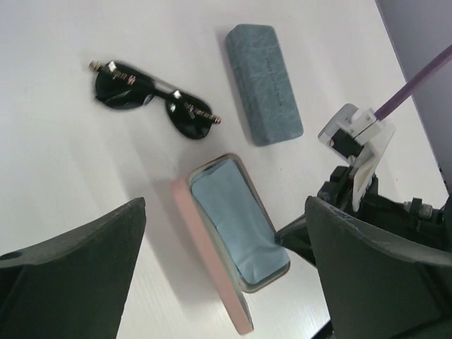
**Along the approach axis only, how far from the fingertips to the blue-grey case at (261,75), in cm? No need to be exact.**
That'd be 24 cm.

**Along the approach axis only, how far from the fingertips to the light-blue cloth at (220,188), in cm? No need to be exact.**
That'd be 10 cm.

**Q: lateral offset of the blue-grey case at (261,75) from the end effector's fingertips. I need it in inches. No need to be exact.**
2 in right, more or less.

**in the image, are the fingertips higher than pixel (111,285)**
Yes.

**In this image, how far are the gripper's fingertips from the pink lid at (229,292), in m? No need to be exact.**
approx 0.13 m

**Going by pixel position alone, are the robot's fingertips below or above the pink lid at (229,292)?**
In the photo, the robot's fingertips are above the pink lid at (229,292).

